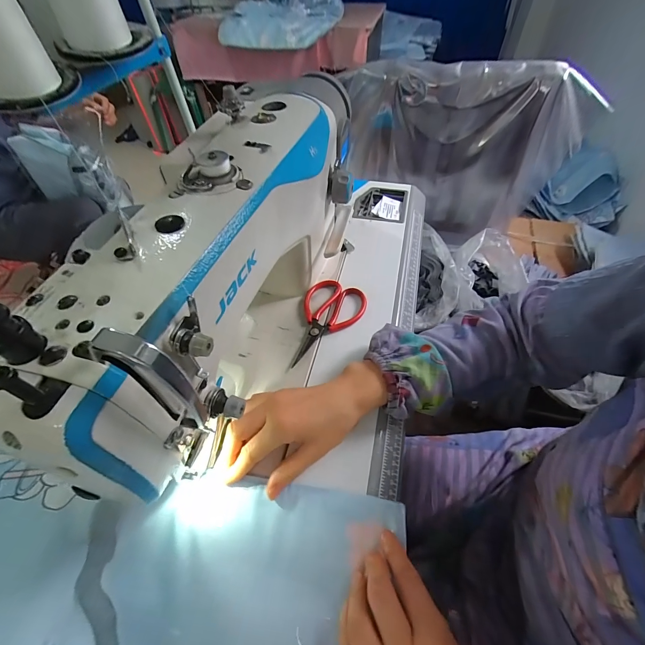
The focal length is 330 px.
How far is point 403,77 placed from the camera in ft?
2.57

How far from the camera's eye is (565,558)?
275 millimetres

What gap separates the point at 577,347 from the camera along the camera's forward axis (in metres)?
0.31

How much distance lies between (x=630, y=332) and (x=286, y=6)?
251.0 centimetres

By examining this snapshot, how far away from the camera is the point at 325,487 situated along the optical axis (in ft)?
1.10

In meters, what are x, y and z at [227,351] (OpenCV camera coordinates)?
(-0.126, 0.039, 0.434)

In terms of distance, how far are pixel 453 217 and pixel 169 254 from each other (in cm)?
100.8

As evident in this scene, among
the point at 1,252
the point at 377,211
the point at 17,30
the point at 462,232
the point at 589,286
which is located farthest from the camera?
the point at 1,252

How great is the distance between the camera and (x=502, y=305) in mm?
383

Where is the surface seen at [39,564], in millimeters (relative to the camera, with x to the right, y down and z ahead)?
(-237, 202, 273)

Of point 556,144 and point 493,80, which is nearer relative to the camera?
point 493,80

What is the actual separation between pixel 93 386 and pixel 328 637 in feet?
0.85

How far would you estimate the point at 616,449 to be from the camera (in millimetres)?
249

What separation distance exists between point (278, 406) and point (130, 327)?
179mm

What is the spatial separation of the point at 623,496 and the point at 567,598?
0.14 meters

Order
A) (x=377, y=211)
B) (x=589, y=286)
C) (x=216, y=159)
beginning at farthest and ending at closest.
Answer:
(x=377, y=211)
(x=589, y=286)
(x=216, y=159)

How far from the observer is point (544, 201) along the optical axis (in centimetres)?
143.6

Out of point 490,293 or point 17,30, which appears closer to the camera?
point 17,30

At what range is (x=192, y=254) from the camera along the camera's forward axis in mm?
217

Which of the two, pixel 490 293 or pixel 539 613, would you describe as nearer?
pixel 539 613

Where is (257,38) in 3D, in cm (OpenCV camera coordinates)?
(-38.7, -169.1, 194.6)

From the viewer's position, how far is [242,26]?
1.94 m

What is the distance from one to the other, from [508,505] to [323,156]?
0.50 meters
